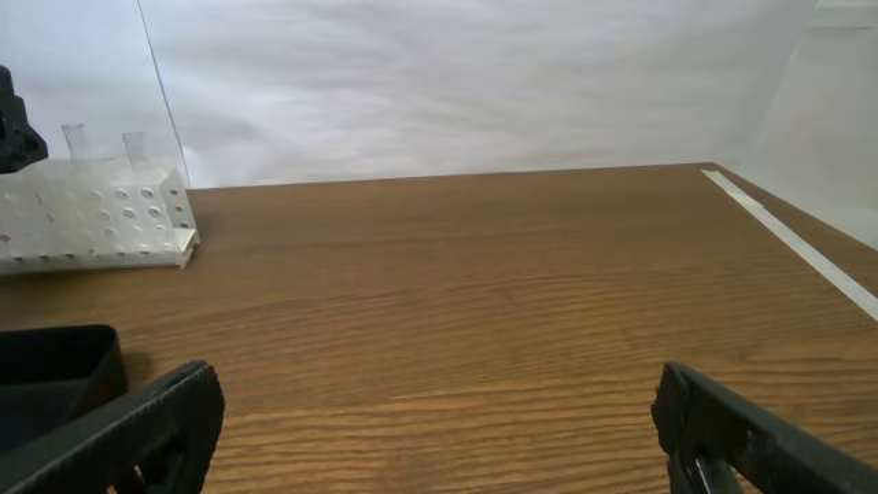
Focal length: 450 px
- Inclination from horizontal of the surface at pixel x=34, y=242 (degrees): 89°
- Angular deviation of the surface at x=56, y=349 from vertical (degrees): 3°
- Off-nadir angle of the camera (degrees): 58°
